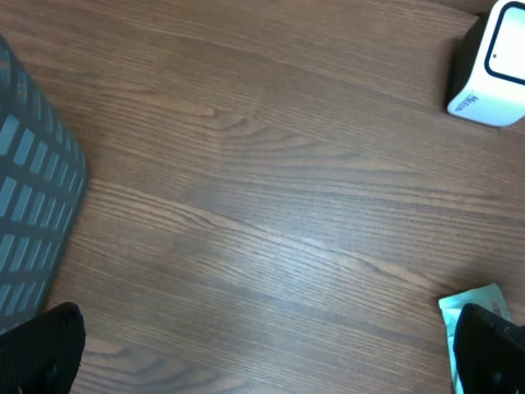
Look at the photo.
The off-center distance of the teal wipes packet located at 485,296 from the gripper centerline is 0.255m to the right.
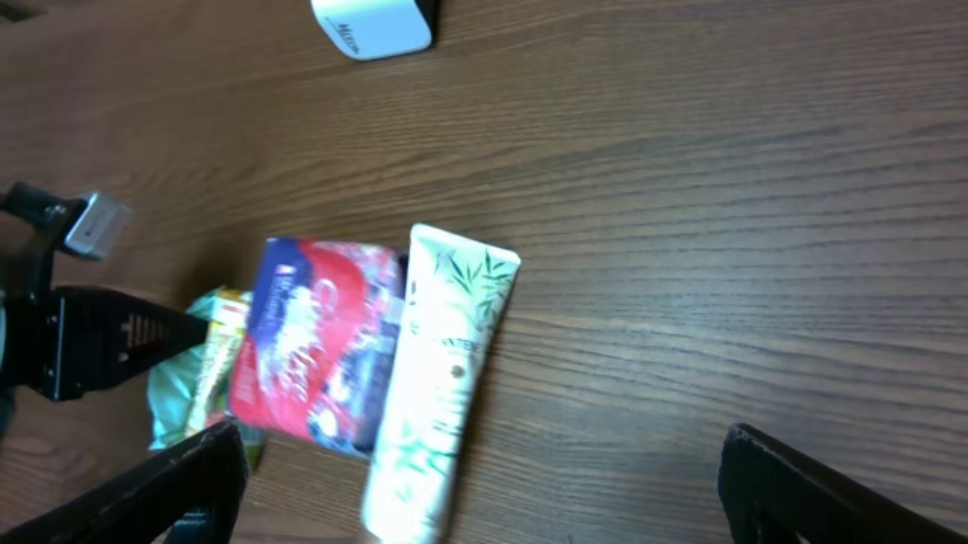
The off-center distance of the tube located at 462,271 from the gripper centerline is 0.012m to the left.
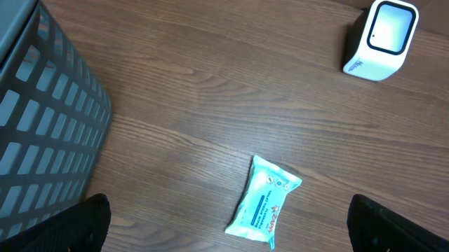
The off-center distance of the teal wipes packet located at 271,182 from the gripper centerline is 0.075m to the right.
